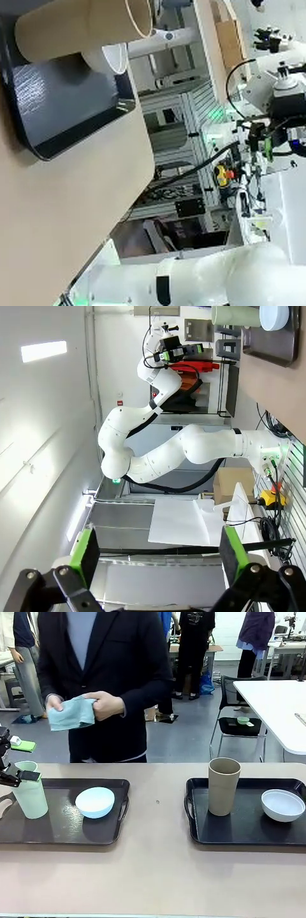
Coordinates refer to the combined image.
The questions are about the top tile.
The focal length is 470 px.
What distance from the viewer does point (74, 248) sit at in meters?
0.63

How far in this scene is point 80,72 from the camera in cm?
74.7

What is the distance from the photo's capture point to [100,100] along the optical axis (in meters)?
0.80

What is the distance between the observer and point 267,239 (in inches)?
97.48

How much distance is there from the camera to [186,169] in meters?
2.55

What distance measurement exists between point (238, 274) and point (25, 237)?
17.24 inches

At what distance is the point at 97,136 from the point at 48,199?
207 millimetres

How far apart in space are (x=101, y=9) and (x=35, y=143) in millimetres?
187

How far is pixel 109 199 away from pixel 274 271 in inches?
12.37

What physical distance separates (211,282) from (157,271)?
0.10m

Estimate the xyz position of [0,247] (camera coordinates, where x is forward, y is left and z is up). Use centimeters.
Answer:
(48.3, 16.6, -9.8)

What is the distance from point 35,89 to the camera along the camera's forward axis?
1.996 feet

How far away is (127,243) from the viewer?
2839mm

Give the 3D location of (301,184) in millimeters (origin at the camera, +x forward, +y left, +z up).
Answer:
(2556, -838, -169)

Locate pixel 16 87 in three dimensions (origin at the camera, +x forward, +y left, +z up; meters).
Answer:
(0.562, 0.170, 0.083)

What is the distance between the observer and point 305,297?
0.76 meters

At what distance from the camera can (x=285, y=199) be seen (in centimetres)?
252.6
